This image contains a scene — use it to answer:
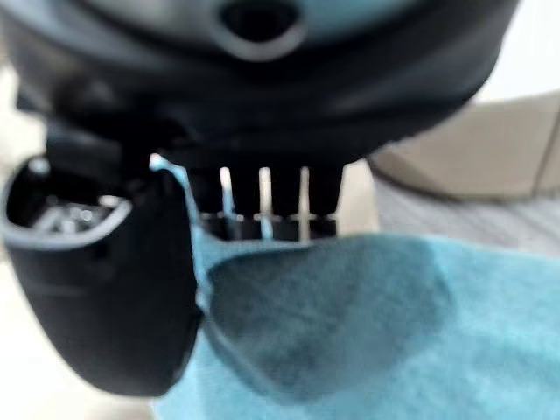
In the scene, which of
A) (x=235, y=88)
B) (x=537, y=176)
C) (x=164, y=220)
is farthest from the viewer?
(x=537, y=176)

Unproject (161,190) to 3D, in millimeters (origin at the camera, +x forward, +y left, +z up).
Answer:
(70, 31, 8)

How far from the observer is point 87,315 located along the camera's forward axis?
0.063 metres

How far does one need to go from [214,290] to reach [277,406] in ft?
0.206

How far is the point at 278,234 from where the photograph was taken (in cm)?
11.7

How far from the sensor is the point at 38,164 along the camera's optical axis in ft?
0.204

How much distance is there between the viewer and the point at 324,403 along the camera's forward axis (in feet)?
0.429

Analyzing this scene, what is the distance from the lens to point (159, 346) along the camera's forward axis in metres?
0.077

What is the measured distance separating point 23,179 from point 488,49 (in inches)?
4.10

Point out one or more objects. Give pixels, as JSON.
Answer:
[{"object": "cloth", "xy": [367, 324]}]

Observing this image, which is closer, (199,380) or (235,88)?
(235,88)

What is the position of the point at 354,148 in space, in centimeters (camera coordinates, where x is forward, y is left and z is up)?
(7.3, -2.1, 2.0)

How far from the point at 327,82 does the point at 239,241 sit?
8.6 centimetres

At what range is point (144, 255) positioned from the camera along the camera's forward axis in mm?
67

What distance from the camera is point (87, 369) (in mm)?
72

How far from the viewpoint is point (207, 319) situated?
0.125 metres

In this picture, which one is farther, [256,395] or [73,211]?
[256,395]

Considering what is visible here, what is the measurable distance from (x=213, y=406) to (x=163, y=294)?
0.081m
